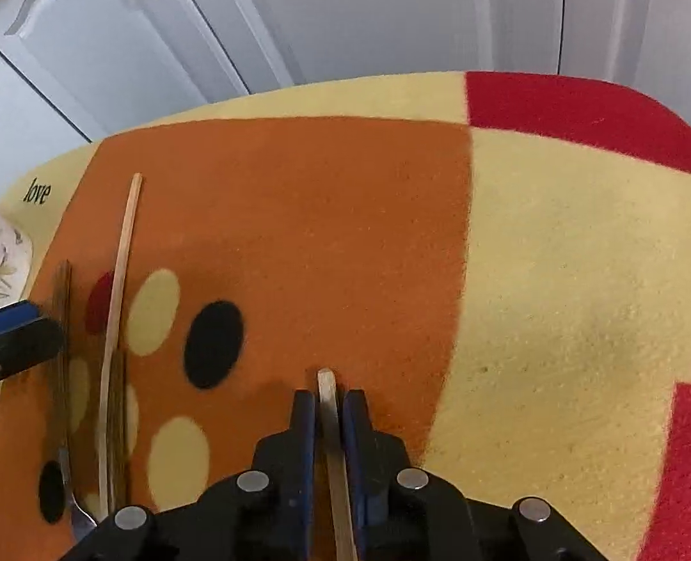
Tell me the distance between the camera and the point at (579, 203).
roughly 13 centimetres

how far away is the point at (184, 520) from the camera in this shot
roughly 6 centimetres

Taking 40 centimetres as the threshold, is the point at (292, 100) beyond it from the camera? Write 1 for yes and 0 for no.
0

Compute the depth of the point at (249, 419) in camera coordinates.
roughly 13 centimetres

